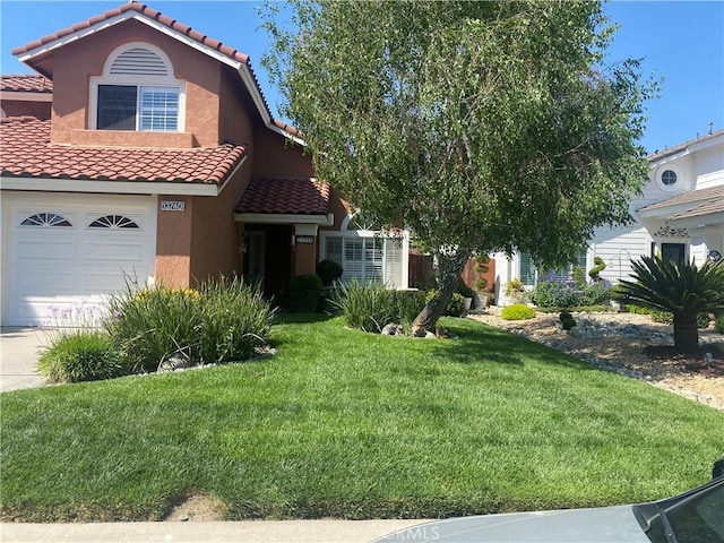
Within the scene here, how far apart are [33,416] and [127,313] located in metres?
2.38

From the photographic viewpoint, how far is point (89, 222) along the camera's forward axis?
1098cm

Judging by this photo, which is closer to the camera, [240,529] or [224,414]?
[240,529]

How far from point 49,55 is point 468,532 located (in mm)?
13992

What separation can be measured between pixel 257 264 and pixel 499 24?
1245 cm

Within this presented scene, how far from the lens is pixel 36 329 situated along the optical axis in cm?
1060

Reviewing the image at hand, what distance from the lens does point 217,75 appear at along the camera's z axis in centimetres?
1243

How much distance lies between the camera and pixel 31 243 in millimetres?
10922

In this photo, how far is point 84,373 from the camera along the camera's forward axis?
264 inches

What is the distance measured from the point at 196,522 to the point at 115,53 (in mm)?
11778

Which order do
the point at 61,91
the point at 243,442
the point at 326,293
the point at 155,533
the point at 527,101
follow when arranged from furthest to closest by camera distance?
the point at 326,293 > the point at 61,91 > the point at 527,101 > the point at 243,442 > the point at 155,533

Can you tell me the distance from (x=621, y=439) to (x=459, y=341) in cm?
481

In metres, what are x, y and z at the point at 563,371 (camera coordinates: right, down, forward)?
(3.05, 1.51, 8.00)

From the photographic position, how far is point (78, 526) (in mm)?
3715

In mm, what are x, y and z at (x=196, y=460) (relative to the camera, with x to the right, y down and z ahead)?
(-1374, 1571, 4391)

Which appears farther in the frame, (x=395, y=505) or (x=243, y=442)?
(x=243, y=442)

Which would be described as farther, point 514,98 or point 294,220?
point 294,220

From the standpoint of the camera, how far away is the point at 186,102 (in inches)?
489

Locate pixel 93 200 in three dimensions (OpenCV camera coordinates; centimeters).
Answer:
(-551, -145, 1087)

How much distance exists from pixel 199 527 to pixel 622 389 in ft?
19.1

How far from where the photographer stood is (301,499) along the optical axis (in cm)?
397

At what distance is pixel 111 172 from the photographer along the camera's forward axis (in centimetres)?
1044

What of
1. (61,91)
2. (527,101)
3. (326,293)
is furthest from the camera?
(326,293)
